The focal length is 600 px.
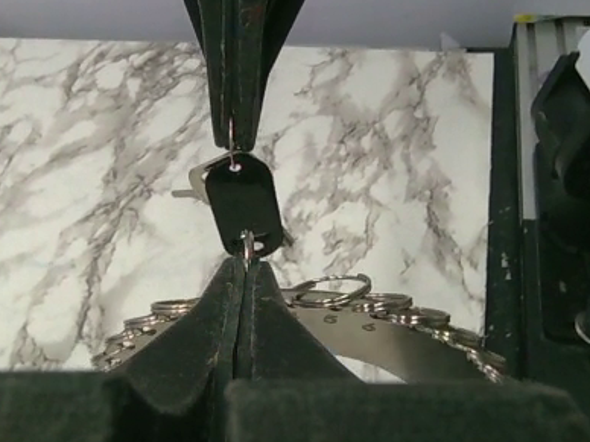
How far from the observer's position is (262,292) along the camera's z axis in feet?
0.392

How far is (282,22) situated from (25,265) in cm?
41.3

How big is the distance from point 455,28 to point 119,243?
460mm

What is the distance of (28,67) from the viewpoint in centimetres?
73.4

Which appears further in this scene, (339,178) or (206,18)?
(339,178)

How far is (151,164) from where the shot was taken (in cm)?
58.8

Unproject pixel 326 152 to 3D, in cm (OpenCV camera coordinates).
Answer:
(2.9, -6.6, 57.4)

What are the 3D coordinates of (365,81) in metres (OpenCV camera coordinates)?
(0.076, -0.151, 0.640)

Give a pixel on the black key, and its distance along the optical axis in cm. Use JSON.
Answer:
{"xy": [237, 199], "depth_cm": 19.2}

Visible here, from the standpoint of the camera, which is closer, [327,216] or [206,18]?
[206,18]

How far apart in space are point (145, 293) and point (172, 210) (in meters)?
0.092

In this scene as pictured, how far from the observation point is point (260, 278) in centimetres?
13.0

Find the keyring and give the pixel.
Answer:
(428, 318)

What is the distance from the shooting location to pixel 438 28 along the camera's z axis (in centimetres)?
70.5

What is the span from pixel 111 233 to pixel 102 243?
0.013 m

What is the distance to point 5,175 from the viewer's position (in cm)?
60.2

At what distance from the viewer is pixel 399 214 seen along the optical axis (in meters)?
0.514

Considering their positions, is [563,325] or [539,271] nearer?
[563,325]

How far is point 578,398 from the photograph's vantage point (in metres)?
0.399
